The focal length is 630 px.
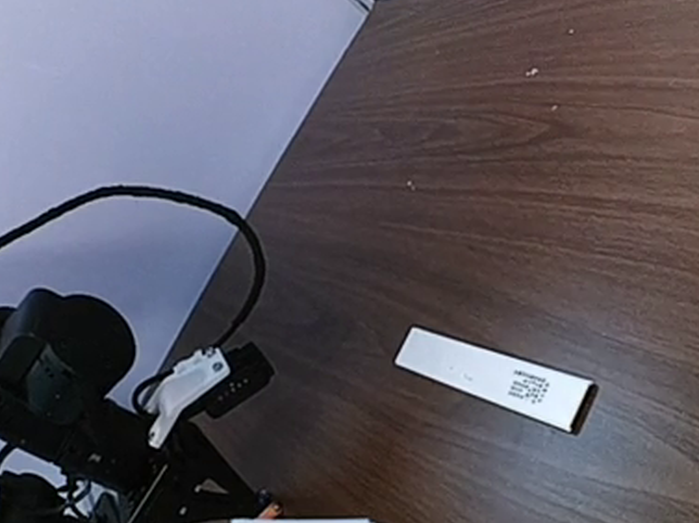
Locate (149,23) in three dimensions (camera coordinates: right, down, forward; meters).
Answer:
(-0.242, -0.296, 0.711)

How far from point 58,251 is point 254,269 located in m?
0.248

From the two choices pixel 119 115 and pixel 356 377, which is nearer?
pixel 356 377

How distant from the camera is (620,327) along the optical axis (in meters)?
0.317

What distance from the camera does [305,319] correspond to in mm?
544

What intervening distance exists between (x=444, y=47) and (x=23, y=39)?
475mm

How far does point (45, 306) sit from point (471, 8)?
0.504m

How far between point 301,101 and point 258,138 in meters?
0.081

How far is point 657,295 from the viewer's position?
30.9 centimetres

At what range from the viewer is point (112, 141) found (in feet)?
2.325

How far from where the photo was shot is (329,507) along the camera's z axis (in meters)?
0.404

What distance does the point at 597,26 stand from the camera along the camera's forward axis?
1.471 feet

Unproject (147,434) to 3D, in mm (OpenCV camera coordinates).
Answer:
(-131, 113, 386)

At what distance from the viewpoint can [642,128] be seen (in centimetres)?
36.9

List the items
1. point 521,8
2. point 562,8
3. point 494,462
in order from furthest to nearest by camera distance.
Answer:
point 521,8 → point 562,8 → point 494,462

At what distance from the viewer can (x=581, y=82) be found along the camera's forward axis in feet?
1.425

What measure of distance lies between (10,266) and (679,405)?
0.678m

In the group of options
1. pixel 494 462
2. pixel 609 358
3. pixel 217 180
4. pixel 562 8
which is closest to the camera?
pixel 609 358

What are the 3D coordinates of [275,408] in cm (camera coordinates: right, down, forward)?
(-6.1, 12.2, 50.9)

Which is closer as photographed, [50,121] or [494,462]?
[494,462]

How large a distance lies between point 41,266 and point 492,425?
1.836 feet

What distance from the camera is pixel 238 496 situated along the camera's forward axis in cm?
42.6

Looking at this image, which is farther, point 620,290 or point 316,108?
point 316,108
